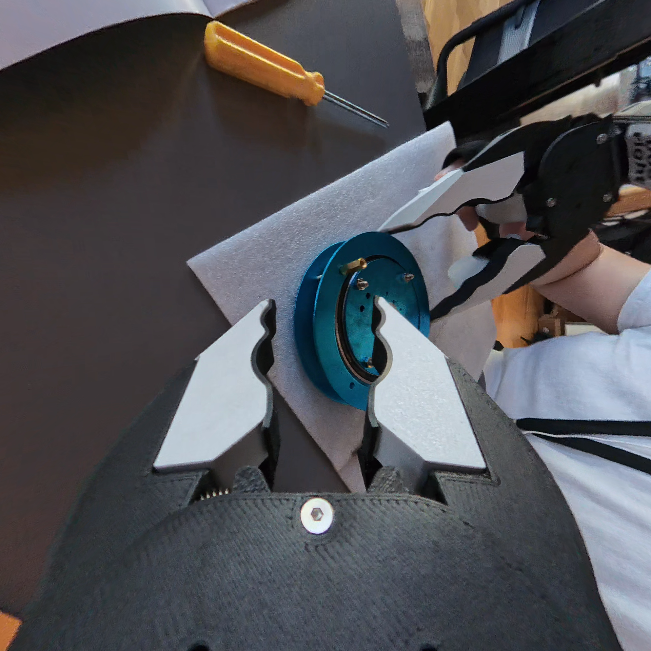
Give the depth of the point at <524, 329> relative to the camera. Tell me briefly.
2772 mm, roughly.

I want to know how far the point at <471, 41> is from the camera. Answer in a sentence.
I'd say 1773 mm.

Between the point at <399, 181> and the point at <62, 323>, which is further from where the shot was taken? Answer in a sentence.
That would be the point at <399, 181>.

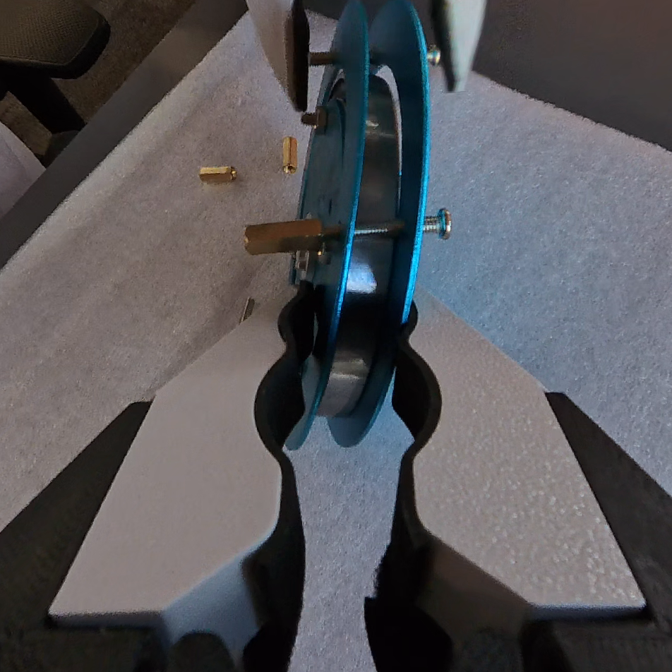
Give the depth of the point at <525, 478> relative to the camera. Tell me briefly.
79 mm, roughly.

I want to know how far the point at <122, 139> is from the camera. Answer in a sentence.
I'd say 291 mm.

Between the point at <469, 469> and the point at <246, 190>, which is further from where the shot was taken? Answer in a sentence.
That would be the point at <246, 190>.

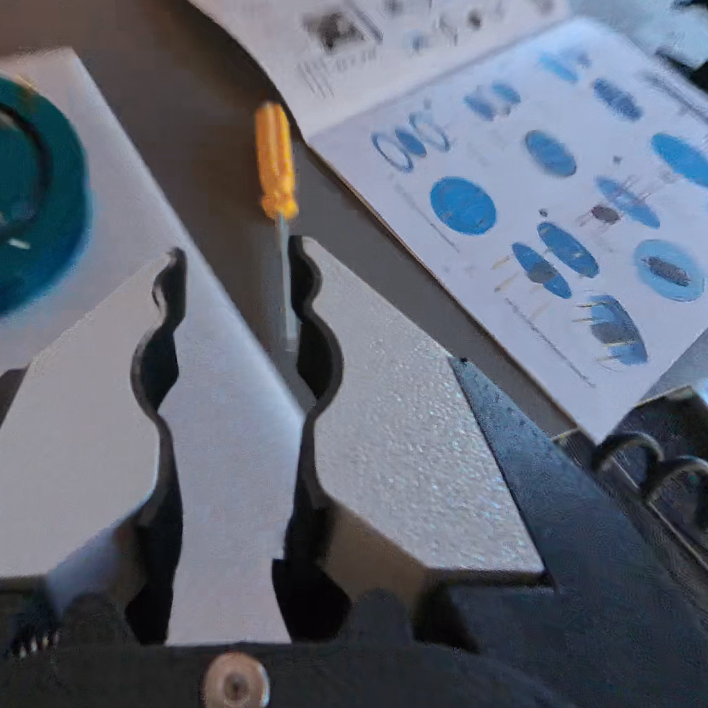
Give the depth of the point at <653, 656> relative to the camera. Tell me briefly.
66 mm, roughly.

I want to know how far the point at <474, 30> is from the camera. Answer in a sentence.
I'd say 392 mm.

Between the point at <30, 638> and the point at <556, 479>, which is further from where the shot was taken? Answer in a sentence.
That would be the point at <556, 479>.

